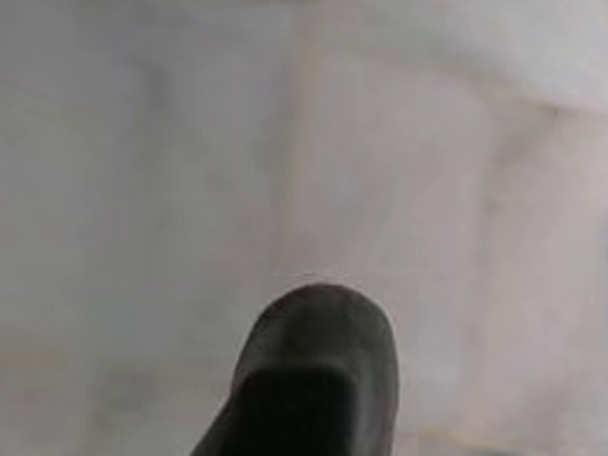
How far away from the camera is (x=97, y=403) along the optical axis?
67.5cm

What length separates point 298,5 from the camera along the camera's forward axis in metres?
0.722

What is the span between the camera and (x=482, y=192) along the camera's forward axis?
66.4cm

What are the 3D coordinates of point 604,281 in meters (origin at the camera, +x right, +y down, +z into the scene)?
(0.210, 0.037, 0.639)

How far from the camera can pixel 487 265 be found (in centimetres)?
65.3

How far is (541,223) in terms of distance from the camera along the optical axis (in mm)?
654

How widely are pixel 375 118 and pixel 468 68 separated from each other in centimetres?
7.6

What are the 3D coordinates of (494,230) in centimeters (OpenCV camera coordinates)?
(13.5, 0.2, 65.8)

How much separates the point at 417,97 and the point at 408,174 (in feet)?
0.189

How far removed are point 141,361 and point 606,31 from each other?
408mm

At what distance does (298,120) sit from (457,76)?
119 mm

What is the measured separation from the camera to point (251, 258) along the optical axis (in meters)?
0.680

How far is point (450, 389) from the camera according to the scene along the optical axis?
64.0cm

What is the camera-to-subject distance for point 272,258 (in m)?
0.678

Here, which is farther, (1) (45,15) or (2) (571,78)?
(1) (45,15)

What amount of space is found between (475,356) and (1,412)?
0.334m

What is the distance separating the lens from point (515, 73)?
0.680 metres

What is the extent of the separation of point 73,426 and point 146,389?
0.057m

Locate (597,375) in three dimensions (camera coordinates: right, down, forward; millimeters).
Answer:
(202, 101, 627)
